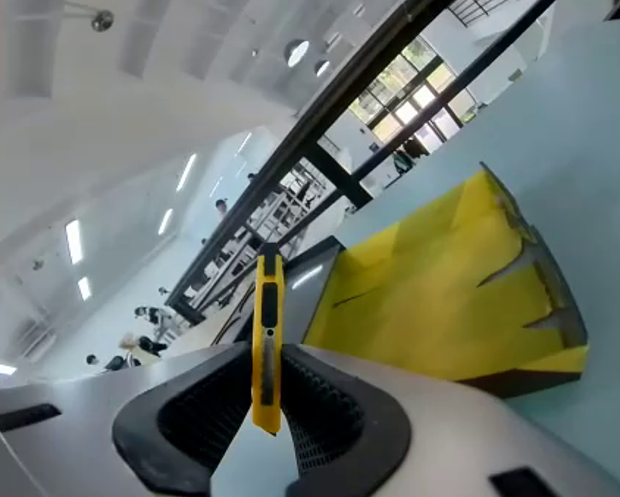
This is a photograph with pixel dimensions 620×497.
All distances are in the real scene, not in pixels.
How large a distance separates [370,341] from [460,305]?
0.095 meters

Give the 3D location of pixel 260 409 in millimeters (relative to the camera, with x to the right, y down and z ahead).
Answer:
(-21, 80, 96)

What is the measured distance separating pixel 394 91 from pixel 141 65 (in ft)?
22.758

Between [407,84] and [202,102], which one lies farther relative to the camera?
[407,84]

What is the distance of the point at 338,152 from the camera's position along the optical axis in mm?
6623

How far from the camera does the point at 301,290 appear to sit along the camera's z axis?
0.305 metres

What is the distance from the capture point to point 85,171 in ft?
4.075

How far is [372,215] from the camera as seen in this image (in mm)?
474

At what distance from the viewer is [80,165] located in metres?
1.207

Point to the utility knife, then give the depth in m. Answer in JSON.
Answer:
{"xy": [268, 340], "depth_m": 0.104}

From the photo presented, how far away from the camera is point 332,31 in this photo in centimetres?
419.3

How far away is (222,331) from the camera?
0.396 metres

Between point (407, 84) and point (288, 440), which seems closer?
point (288, 440)

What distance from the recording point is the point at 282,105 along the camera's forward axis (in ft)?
19.591

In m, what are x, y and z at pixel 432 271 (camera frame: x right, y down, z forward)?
(0.132, 0.025, 0.234)

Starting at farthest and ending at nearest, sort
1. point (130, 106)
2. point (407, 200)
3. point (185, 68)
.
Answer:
point (185, 68)
point (130, 106)
point (407, 200)

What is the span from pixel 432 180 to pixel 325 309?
295mm

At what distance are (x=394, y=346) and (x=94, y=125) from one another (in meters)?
2.875
